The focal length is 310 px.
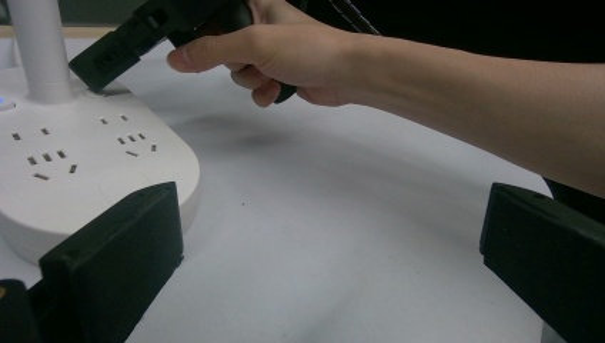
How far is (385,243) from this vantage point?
0.755 ft

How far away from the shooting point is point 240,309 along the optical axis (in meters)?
0.162

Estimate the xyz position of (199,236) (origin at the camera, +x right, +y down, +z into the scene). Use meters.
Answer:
(-0.064, 0.040, 0.191)

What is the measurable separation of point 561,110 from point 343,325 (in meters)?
0.191

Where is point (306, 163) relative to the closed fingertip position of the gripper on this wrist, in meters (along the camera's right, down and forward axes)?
(-0.007, -0.015, 0.169)

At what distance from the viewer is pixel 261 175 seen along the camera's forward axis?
0.254 m

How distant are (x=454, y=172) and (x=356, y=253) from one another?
0.198 meters

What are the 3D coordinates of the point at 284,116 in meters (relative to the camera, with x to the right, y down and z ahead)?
(-0.020, -0.061, 0.340)

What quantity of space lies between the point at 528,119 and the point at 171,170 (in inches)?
9.07

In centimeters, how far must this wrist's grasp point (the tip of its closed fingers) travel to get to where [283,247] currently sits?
10.1

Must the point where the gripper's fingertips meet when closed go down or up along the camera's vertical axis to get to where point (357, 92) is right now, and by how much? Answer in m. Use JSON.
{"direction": "up", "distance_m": 0.066}

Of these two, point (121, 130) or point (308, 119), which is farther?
point (308, 119)

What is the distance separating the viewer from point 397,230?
9.64 inches

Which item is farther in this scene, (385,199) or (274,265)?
(385,199)

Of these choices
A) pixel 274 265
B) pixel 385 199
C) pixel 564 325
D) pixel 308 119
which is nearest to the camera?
pixel 564 325

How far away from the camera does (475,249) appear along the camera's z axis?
253 mm

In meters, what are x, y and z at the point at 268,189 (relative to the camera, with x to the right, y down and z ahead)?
(-0.026, 0.014, 0.242)

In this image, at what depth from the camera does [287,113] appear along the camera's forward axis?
1.143ft

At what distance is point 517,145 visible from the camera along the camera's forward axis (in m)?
0.214

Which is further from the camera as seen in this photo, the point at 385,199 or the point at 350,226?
the point at 385,199

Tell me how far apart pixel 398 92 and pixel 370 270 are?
0.408ft

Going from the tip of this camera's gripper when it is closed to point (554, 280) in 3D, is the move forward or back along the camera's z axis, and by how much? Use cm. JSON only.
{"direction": "back", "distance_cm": 4.5}

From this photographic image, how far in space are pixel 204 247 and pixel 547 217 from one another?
166 mm

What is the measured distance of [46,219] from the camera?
0.138 m

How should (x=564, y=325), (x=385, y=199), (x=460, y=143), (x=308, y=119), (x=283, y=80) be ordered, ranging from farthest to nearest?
(x=460, y=143)
(x=308, y=119)
(x=385, y=199)
(x=283, y=80)
(x=564, y=325)

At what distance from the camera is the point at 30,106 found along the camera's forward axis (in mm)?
196

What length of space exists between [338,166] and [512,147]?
0.138 meters
